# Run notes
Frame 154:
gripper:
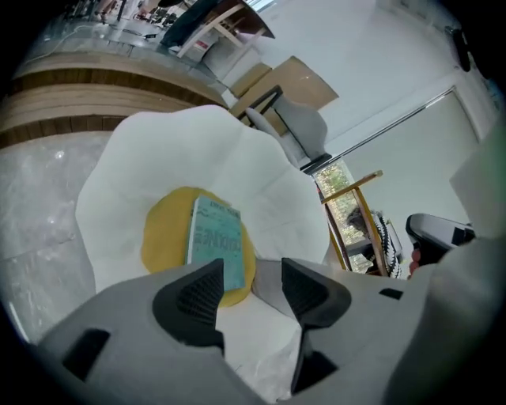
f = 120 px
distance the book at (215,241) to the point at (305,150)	79.4 cm
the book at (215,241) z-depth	29.5 cm
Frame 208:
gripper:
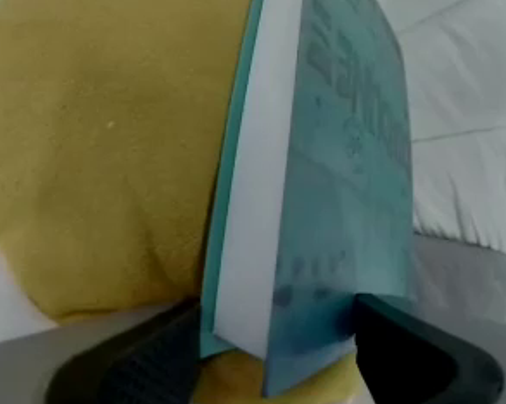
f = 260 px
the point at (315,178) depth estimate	8.8 cm
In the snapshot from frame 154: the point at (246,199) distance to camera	46.9 cm
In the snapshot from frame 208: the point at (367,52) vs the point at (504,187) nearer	the point at (367,52)
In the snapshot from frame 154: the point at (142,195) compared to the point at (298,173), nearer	the point at (142,195)
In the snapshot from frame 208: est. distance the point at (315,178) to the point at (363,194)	4.0 cm
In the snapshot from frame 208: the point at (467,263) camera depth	29.5 cm
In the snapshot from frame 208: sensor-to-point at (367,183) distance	11.7 cm
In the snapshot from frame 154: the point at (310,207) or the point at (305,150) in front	the point at (310,207)
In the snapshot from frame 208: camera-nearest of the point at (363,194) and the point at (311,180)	the point at (311,180)
